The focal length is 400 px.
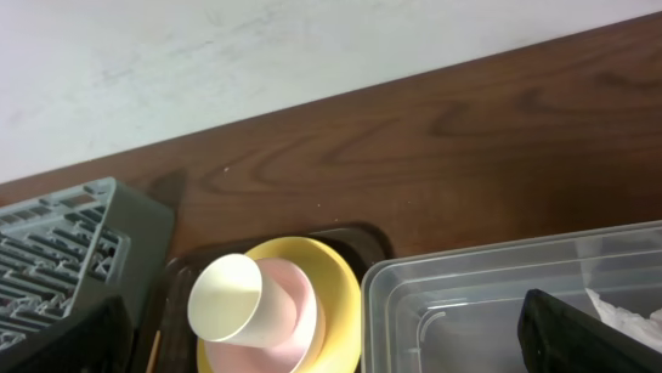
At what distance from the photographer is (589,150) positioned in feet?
1.181

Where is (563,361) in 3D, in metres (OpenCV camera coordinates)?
(0.046, 0.034, 0.079)

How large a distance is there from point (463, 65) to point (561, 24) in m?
0.104

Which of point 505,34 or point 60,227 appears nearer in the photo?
point 505,34

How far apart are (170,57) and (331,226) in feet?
1.020

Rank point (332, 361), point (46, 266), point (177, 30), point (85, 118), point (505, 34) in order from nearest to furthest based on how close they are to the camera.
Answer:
point (332, 361) < point (505, 34) < point (177, 30) < point (46, 266) < point (85, 118)

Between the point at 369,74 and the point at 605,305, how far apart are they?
0.349 metres

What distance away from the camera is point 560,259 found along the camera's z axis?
261 mm

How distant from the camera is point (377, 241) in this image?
1.320 feet

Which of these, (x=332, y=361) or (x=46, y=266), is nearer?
(x=332, y=361)

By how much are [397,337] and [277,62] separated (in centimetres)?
35.7

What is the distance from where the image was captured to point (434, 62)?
481mm

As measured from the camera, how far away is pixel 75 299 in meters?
0.397

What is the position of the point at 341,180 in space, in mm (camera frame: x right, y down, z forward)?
(12, -7, 462)

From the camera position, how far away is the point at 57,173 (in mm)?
768

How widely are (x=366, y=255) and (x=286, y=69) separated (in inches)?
10.47

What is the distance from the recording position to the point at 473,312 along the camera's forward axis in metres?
0.330

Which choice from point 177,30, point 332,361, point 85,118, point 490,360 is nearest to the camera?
point 490,360

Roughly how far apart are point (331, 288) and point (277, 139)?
0.241 metres

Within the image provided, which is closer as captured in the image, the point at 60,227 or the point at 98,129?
the point at 60,227

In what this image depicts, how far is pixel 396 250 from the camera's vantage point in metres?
0.390

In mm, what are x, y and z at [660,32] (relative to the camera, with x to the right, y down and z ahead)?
(318, -149, 388)

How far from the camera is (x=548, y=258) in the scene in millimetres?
259
